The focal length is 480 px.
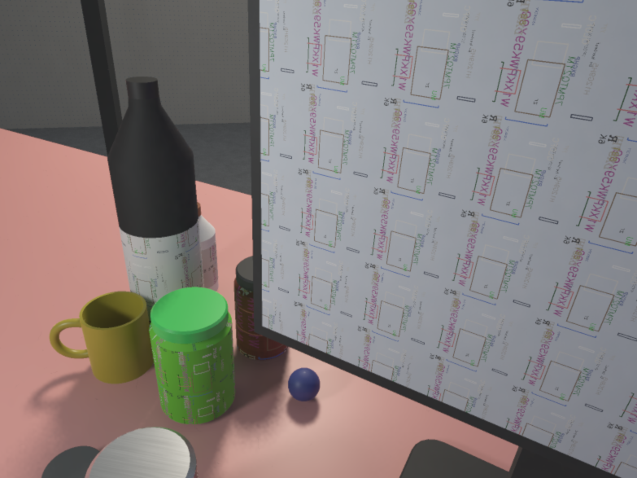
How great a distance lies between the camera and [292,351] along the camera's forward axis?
59.5 centimetres

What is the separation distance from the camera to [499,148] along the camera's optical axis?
25.2cm

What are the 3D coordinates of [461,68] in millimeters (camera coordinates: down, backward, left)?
(-87, -245, -73)

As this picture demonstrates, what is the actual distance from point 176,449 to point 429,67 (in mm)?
303

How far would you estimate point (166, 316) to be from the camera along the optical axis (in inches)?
17.72

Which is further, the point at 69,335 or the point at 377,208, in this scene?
the point at 69,335

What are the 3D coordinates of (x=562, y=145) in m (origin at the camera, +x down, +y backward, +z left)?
(-0.046, -0.237, -0.121)

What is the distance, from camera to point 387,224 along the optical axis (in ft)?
0.998

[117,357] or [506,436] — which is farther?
[117,357]

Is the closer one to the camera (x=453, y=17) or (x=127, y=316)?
(x=453, y=17)

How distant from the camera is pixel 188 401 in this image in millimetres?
470

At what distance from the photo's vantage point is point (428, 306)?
0.315m

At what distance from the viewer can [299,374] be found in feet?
1.687

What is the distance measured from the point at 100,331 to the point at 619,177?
47.5 cm

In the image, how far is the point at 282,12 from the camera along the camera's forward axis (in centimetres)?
28.0

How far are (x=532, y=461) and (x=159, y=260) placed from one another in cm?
40.0

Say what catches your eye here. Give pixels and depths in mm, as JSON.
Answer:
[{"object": "ball", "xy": [303, 384], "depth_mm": 508}, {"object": "bottle", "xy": [154, 197], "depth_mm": 492}, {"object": "jar", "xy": [193, 354], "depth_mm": 442}, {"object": "mug", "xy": [111, 345], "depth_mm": 508}]

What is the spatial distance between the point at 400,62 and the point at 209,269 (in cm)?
47.1
